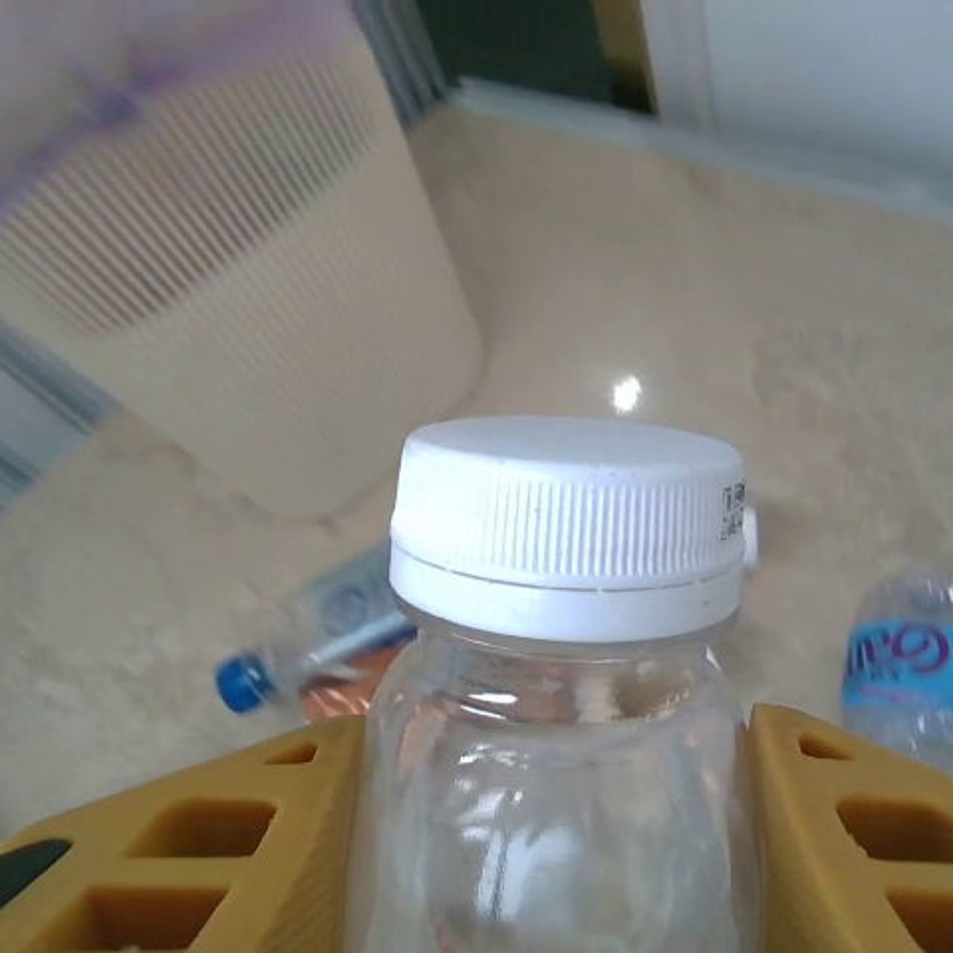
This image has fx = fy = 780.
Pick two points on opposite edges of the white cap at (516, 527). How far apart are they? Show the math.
Physical size ≈ 3.7 cm
Endpoints: (392, 523), (743, 535)
Apparent size = √((743 - 392)² + (535 - 523)²) = 351 px
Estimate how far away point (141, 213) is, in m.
0.328
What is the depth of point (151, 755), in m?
0.466
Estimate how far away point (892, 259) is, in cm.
52.3
